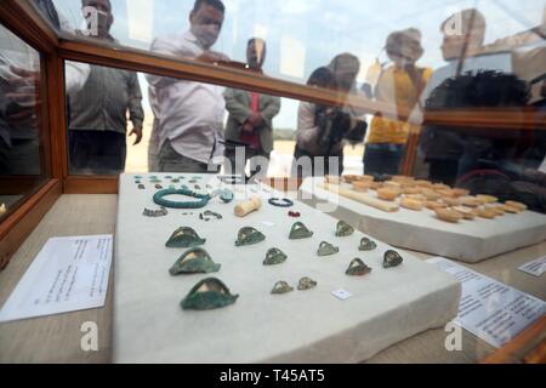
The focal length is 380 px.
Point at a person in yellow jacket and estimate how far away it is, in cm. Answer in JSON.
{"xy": [401, 98], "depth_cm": 242.1}
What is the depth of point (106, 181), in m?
1.730
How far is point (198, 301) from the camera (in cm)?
83.1
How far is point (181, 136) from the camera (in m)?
2.042
